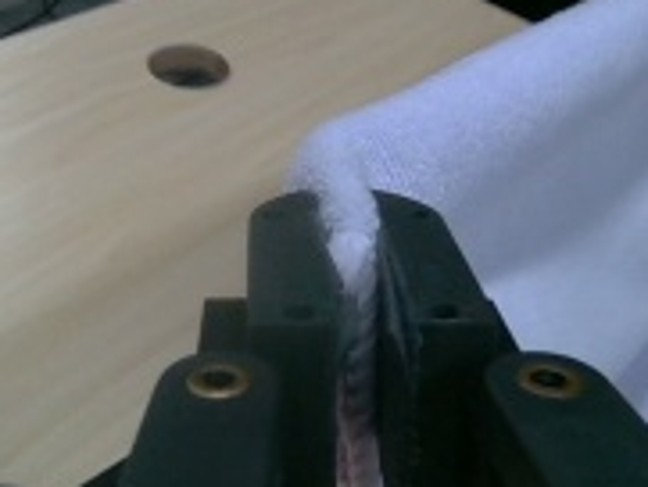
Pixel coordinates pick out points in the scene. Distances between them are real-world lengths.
1. Give an estimate of the distance between point column 241, row 349 and point column 173, row 266. Use a full sentence.
In the real scene, point column 241, row 349 and point column 173, row 266 are separated by 25.7 cm, point to point.
2. Distance from camera to point column 173, row 266: does it exceed 18 cm?
Yes
3. Where along the depth axis is point column 59, row 320, counting from the camera? Tell me briefly.
Point column 59, row 320 is at a depth of 30.4 cm.
